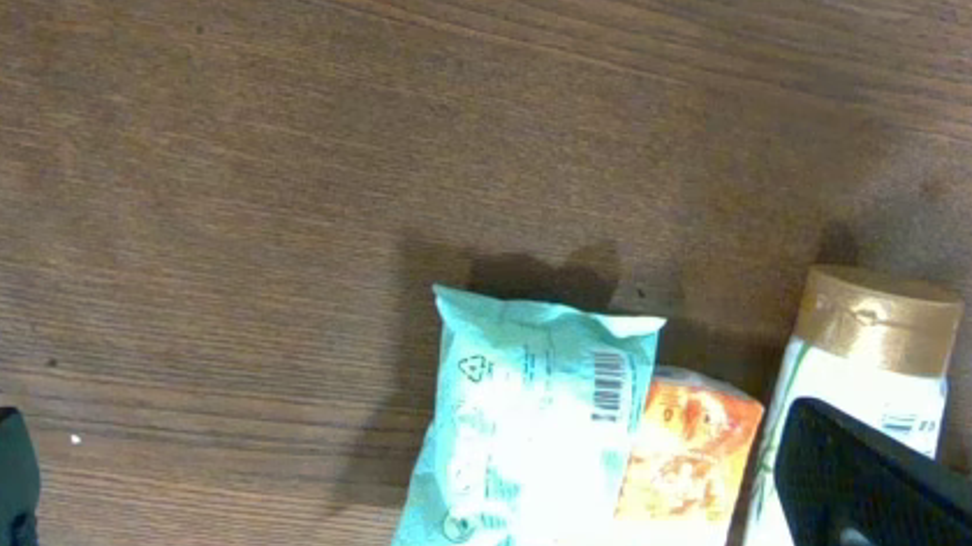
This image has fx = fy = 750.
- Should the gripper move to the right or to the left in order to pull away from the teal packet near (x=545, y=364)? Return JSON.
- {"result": "left"}
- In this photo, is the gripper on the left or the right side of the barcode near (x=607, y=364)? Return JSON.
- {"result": "left"}
